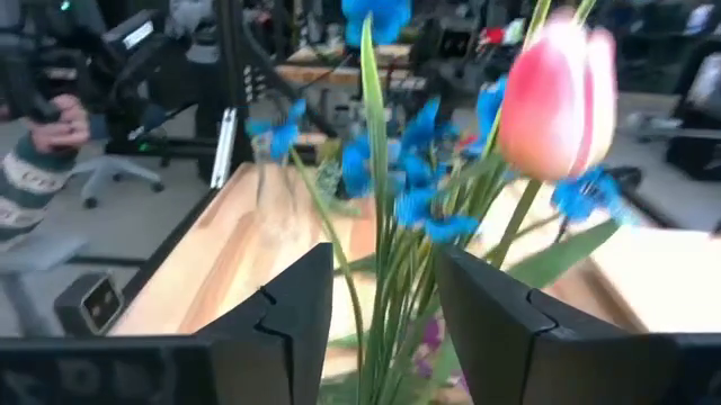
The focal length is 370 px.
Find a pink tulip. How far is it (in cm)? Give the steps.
Pixel: (559, 99)
Edges: (547, 179), (575, 22)
Size in pixels = √((575 − 547)² + (179 − 22)²) = 159 px
Real size ≈ 4.6 cm
Distance = focal length × real size / size in pixels = 370 × 4.6 / 159 = 10.7 cm
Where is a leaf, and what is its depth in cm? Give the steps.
Pixel: (539, 270)
Edges: (559, 241), (571, 266)
Size in pixels = √((571 − 559)² + (266 − 241)²) = 28 px
Real size ≈ 1.1 cm
Distance = focal length × real size / size in pixels = 370 × 1.1 / 28 = 14.5 cm
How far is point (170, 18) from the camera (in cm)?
80.9
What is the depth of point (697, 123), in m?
2.754
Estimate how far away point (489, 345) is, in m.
0.072
